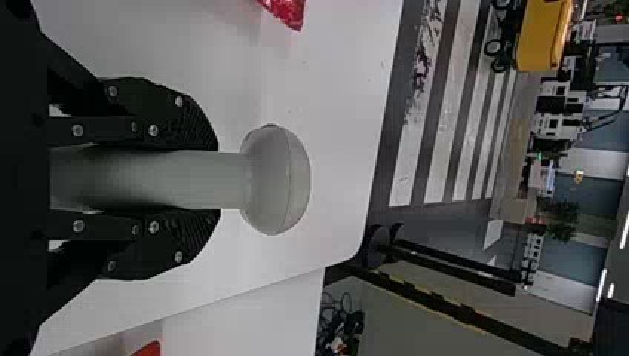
[request] Hey, which is nearer the camera, pixel x=258, y=331 or pixel x=597, y=263?
[reply] pixel x=258, y=331
[request] Pixel x=546, y=264 or pixel x=420, y=238: which one is nearer the camera?
[reply] pixel x=420, y=238
[request] Which is farther out, pixel x=459, y=165 or pixel x=505, y=85?
[reply] pixel x=505, y=85
[request] Could you estimate how far pixel x=558, y=49 is from the camera (m)? No need to be exact.
[reply] 3.4 m
[request] Measure pixel x=597, y=263 to pixel x=546, y=264, straight line. Use m. No need to be exact.
[reply] 1.4 m
